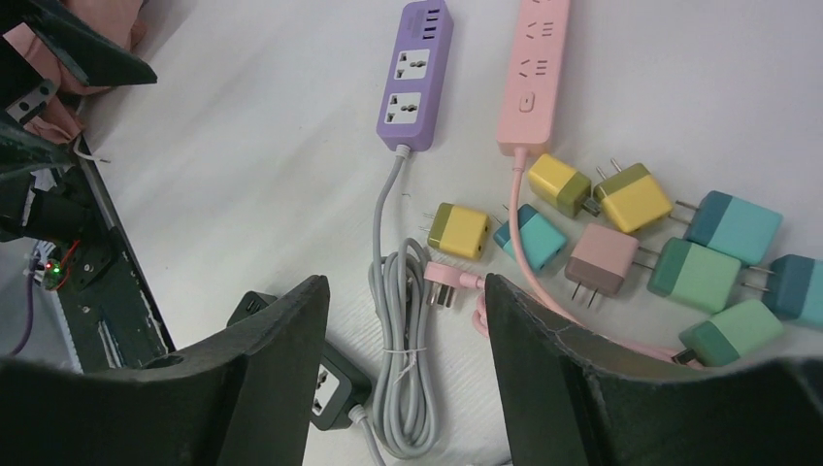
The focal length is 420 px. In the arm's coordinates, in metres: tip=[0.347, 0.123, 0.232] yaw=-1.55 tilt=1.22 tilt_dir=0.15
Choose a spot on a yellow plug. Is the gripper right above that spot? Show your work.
Yellow plug: pixel (458, 233)
Spot straight below the gripper: (495, 331)
Gap right in the image ≈ -0.023 m
Gap up in the image ≈ 0.080 m
Image right, in the arm's axes = (cos(yaw), sin(yaw)) = (cos(-1.55), sin(-1.55)) = (0.021, -1.000)
Image up, in the arm's axes = (-sin(yaw), cos(yaw)) = (1.000, 0.021)
Move = gap right * image right + gap up * image up = -0.023 * (0.021, -1.000) + 0.080 * (1.000, 0.021) = (0.080, 0.025) m
Goal = tip + move = (0.347, 0.123) + (0.080, 0.025) = (0.427, 0.148) m
Distance to move = sqrt(0.080^2 + 0.025^2) = 0.084 m
Lined up (within 0.02 m)? 0.084 >= 0.02, so no
